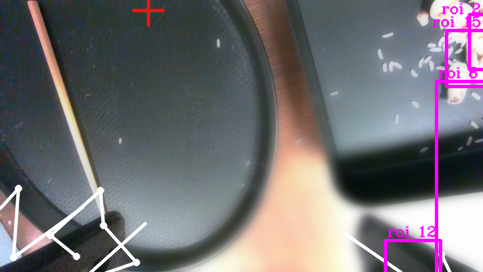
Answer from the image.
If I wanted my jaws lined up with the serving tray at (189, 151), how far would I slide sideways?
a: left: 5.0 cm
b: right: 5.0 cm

a

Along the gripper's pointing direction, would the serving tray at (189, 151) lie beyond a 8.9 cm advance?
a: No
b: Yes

b

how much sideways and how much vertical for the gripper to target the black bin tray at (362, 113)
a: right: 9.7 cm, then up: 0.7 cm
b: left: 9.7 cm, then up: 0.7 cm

a

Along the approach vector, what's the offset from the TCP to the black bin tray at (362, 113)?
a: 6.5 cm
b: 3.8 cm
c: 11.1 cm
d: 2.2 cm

c

